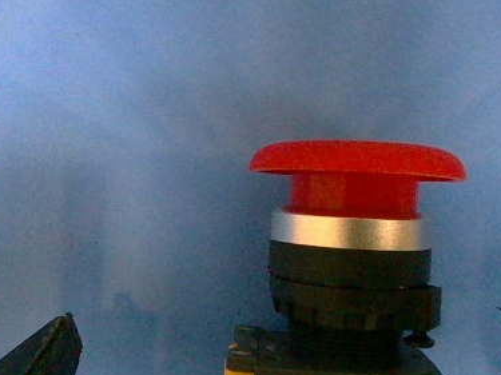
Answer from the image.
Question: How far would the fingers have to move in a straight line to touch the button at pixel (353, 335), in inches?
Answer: 0.7 inches from the fingertips.

